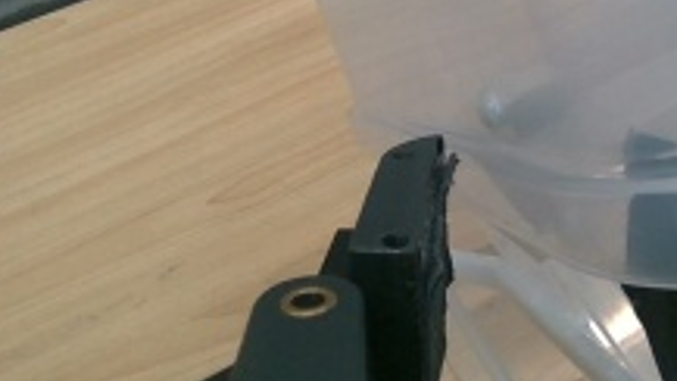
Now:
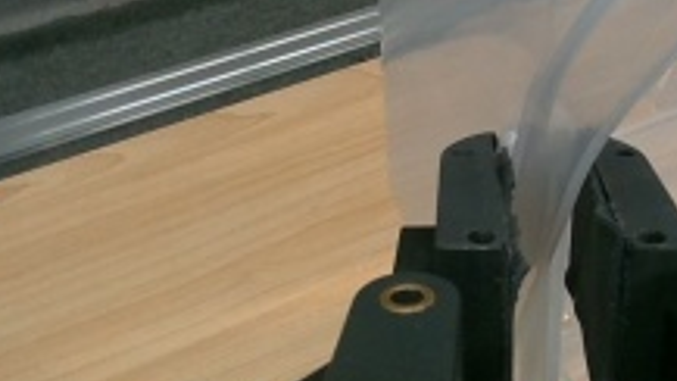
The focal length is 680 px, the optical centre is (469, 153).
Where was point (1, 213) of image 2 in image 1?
out of view
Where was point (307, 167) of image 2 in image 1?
[239, 11]
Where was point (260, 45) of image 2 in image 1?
hidden
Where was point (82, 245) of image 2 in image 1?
[32, 91]
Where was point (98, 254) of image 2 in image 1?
[47, 97]
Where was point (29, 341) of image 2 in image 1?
out of view
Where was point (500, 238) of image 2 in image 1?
on the gripper
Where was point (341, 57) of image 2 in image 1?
hidden
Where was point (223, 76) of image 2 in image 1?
hidden
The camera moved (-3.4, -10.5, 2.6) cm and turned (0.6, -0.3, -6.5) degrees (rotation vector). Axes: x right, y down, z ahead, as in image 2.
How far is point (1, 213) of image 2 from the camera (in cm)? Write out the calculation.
Match in image 1: out of view, so can't triangulate
Depth ≈ 35.5 cm
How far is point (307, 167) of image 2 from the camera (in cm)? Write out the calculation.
Match in image 1: (239, 11)
Lens distortion: small
Corrected for the turn = (239, 11) rotated by (-0.6, 0.3, 6.5) degrees = (261, -6)
Disparity in y = -6 - 167 = -173 px
Pixels from centre = -6 - 153 = -159 px
Depth = (focal length * move down - pixels from centre * move ahead) / disparity = (680 * (-10.5) - (-159) * 2.6) / (-173) = (-7140 - (-413.4)) / (-173) = -6726.6 / (-173) = 38.9 cm
